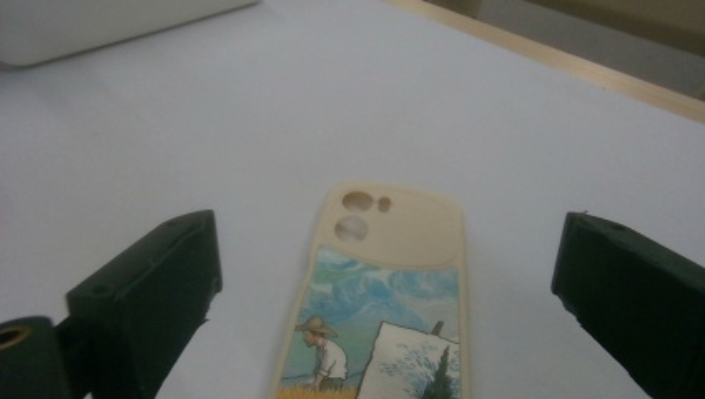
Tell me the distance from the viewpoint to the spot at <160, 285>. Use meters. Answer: about 0.065 m
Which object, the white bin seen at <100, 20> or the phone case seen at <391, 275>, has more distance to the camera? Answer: the white bin
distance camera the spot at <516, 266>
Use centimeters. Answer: about 19.9 cm
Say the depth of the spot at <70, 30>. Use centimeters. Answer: about 31.1 cm
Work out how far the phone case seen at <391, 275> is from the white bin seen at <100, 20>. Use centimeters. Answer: about 34.7 cm
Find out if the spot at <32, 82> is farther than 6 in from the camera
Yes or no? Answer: yes
